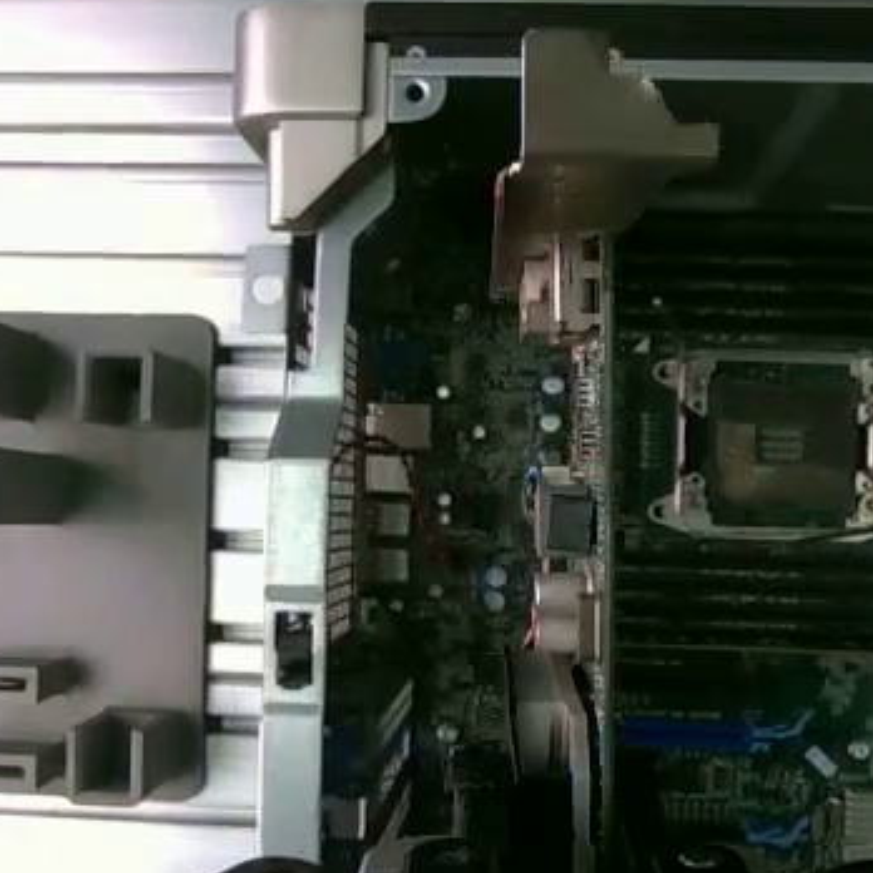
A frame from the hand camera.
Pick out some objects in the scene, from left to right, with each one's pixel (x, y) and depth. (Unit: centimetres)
- blue plastic part: [658, 733], 39.5 cm
- blue plastic part: [758, 834], 39.2 cm

